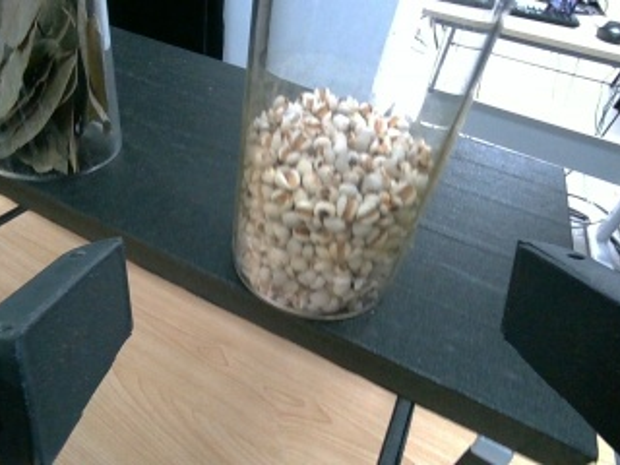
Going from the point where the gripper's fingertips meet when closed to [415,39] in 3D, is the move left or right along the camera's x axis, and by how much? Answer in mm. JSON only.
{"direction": "right", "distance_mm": 24}

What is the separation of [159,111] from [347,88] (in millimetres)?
179

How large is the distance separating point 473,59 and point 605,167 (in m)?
1.858

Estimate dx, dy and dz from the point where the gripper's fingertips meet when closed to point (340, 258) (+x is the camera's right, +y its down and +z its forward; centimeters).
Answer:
(0.9, 0.2, 1.9)

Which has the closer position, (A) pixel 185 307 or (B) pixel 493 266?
(B) pixel 493 266

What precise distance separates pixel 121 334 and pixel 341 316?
8.0 centimetres

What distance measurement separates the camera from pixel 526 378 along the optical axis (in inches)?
5.73

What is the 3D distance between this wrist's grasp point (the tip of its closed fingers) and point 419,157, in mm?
40

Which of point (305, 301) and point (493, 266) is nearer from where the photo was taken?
point (305, 301)

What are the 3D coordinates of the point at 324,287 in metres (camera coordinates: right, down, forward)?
(0.004, 0.018, 0.140)

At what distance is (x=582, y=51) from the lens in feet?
3.789

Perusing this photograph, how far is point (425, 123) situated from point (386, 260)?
4.8 cm

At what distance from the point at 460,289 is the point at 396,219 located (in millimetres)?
64

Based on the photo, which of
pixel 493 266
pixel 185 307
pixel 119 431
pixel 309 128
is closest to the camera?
pixel 309 128

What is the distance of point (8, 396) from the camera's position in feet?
0.187

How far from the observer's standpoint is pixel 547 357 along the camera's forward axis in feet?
0.286

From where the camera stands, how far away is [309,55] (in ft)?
0.336

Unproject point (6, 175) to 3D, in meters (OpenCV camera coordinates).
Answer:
(-0.136, -0.026, 0.178)

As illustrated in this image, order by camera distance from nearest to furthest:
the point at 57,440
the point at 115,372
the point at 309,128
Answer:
the point at 57,440 → the point at 309,128 → the point at 115,372

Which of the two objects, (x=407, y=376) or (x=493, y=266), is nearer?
(x=407, y=376)

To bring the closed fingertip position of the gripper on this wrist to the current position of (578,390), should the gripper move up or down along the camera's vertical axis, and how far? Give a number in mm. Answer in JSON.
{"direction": "down", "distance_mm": 23}

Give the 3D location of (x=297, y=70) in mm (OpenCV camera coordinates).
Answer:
(-3, -41, 105)

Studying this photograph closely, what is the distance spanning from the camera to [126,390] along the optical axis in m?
0.332

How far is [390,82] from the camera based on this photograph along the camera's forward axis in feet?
0.338

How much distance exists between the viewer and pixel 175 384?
345mm

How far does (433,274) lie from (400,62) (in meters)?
0.101

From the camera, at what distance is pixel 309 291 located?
0.461 ft
